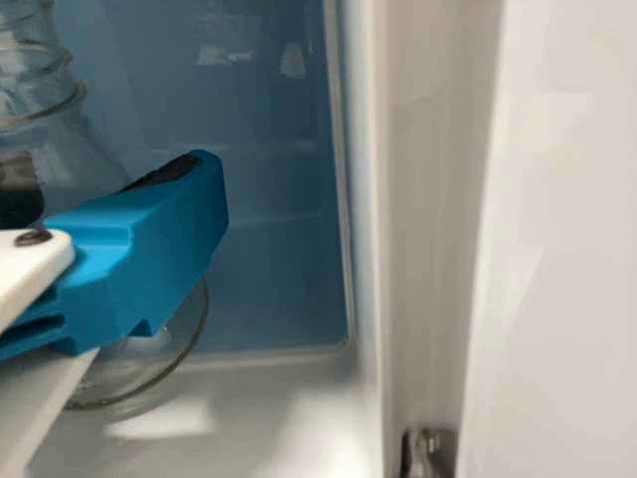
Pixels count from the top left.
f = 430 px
Measure how much further back pixel (84, 418) is relative to pixel (432, 153). No need to be exact.
Answer:
4 inches.
Measure how much further back pixel (429, 418) is relative to pixel (397, 119). No need to be exact.
Answer:
1 inch.
Measure how much further back pixel (411, 356) is relative to pixel (440, 68). No need to be exact.
Answer:
1 inch.
For this image, determine the depth of pixel (148, 444). No need to be exact.
Answer:
6 inches.
